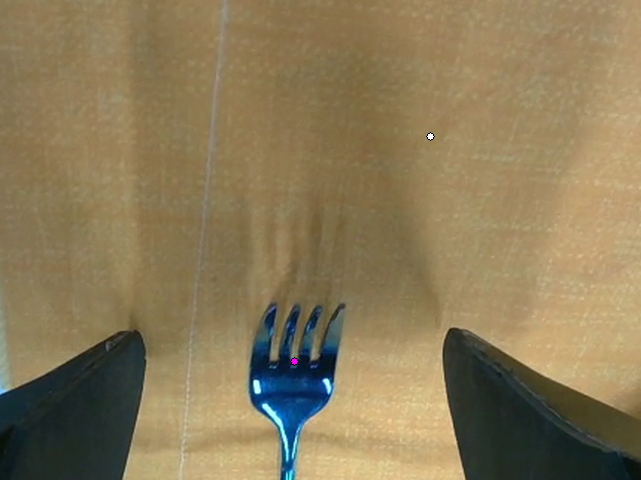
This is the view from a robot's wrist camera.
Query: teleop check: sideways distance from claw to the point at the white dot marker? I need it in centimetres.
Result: 3.0 to the right
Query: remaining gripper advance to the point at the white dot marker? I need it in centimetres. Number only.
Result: 2.4
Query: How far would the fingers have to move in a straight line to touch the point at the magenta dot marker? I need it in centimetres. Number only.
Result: 1.2
